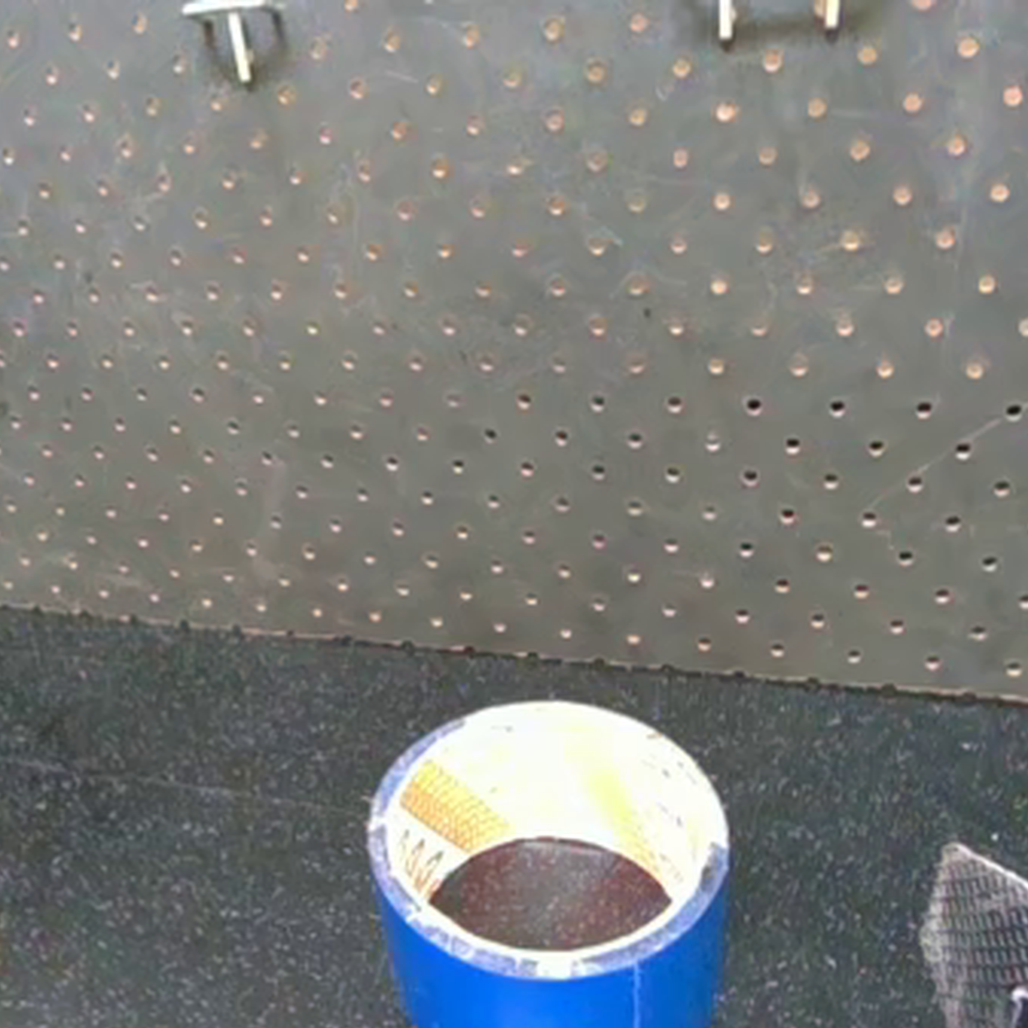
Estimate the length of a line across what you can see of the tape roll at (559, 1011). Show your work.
Physical size: about 8.2 cm
Edge pixels: (379, 898), (724, 898)
Size in the image = 724 - 379 = 345 px
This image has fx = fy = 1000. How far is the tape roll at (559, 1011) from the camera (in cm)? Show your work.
Depth = focal length * physical size / size in the image = 1000 * 8.2 / 345 = 23.8 cm
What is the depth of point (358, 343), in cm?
36.4
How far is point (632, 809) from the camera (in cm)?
29.1
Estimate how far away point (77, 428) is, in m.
0.41
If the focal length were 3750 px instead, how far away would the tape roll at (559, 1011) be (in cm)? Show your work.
Depth = focal length * physical size / size in the image = 3750 * 8.2 / 345 = 89.1 cm
